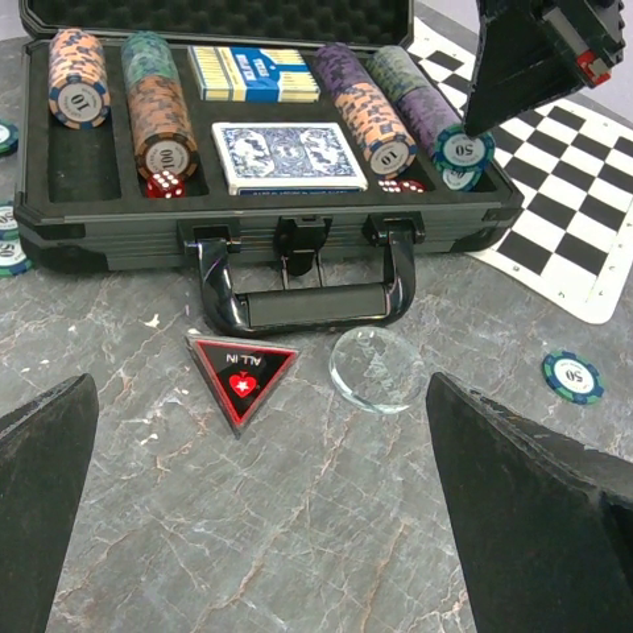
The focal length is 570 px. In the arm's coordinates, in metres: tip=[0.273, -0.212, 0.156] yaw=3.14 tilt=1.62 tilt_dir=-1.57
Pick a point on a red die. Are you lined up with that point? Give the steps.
Red die: pixel (165, 187)
Going straight down, the gripper lands at: (218, 575)
Error right in the image ≈ -0.047 m
Error up in the image ≈ 0.206 m
Image right, in the arm's axes = (cos(yaw), sin(yaw)) = (cos(3.14), sin(3.14)) = (-1.000, 0.002)
Image up, in the arm's axes = (-sin(yaw), cos(yaw)) = (-0.002, -1.000)
Move = error right × image right + error up × image up = -0.047 × (-1.000, 0.002) + 0.206 × (-0.002, -1.000) = (0.047, -0.206) m
New position = tip + move = (0.273, -0.212) + (0.047, -0.206) = (0.320, -0.418) m
Length of the move = √(0.047² + (-0.206)²) = 0.211 m
Lined up (within 0.02 m)? 0.211 ≥ 0.02, so no
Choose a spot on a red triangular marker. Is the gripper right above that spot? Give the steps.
Red triangular marker: pixel (243, 365)
Going straight down, the gripper lands at: (218, 575)
Error right in the image ≈ 0.008 m
Error up in the image ≈ 0.110 m
Image right, in the arm's axes = (cos(yaw), sin(yaw)) = (cos(3.14), sin(3.14)) = (-1.000, 0.002)
Image up, in the arm's axes = (-sin(yaw), cos(yaw)) = (-0.002, -1.000)
Move = error right × image right + error up × image up = 0.008 × (-1.000, 0.002) + 0.110 × (-0.002, -1.000) = (-0.008, -0.110) m
New position = tip + move = (0.273, -0.212) + (-0.008, -0.110) = (0.265, -0.322) m
Length of the move = √((-0.008)² + (-0.110)²) = 0.110 m
Lined up (within 0.02 m)? 0.110 ≥ 0.02, so no
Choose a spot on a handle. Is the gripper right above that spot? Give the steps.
Handle: pixel (251, 315)
Going straight down, the gripper lands at: (218, 575)
Error right in the image ≈ 0.011 m
Error up in the image ≈ 0.136 m
Image right, in the arm's axes = (cos(yaw), sin(yaw)) = (cos(3.14), sin(3.14)) = (-1.000, 0.002)
Image up, in the arm's axes = (-sin(yaw), cos(yaw)) = (-0.002, -1.000)
Move = error right × image right + error up × image up = 0.011 × (-1.000, 0.002) + 0.136 × (-0.002, -1.000) = (-0.011, -0.136) m
New position = tip + move = (0.273, -0.212) + (-0.011, -0.136) = (0.262, -0.348) m
Length of the move = √((-0.011)² + (-0.136)²) = 0.136 m
Lined up (within 0.02 m)? 0.136 ≥ 0.02, so no
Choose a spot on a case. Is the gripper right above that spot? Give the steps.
Case: pixel (95, 230)
Going straight down, the gripper lands at: (218, 575)
Error right in the image ≈ -0.080 m
Error up in the image ≈ 0.164 m
Image right, in the arm's axes = (cos(yaw), sin(yaw)) = (cos(3.14), sin(3.14)) = (-1.000, 0.002)
Image up, in the arm's axes = (-sin(yaw), cos(yaw)) = (-0.002, -1.000)
Move = error right × image right + error up × image up = -0.080 × (-1.000, 0.002) + 0.164 × (-0.002, -1.000) = (0.080, -0.164) m
New position = tip + move = (0.273, -0.212) + (0.080, -0.164) = (0.353, -0.376) m
Length of the move = √(0.080² + (-0.164)²) = 0.182 m
Lined up (within 0.02 m)? 0.182 ≥ 0.02, so no
